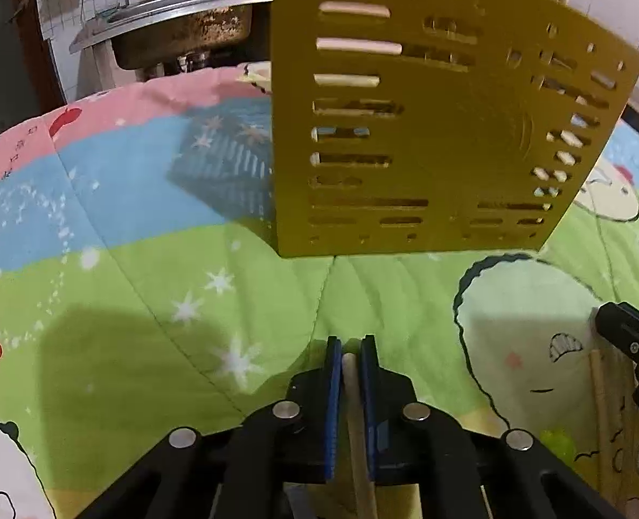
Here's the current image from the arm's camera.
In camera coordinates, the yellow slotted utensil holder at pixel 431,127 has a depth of 10 cm.
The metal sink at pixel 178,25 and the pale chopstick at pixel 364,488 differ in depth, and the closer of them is the pale chopstick.
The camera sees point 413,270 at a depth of 15 cm.
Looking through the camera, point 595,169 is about 21 cm away.
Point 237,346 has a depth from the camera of 12 cm.
